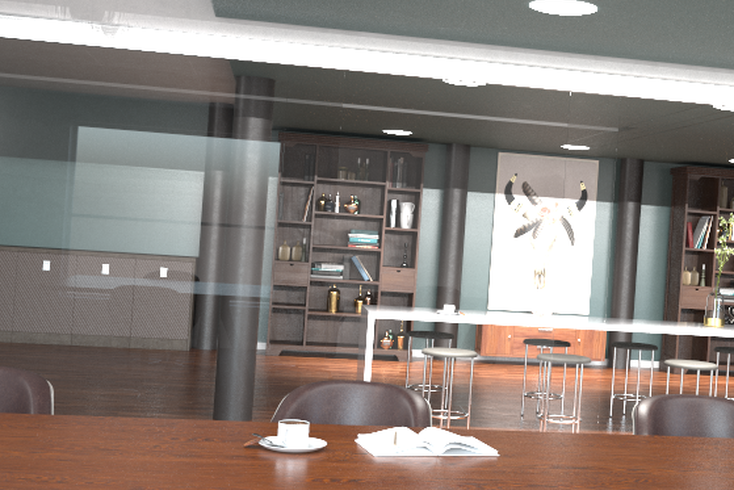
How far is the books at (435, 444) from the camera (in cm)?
260.3
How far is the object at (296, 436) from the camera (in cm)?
249.7
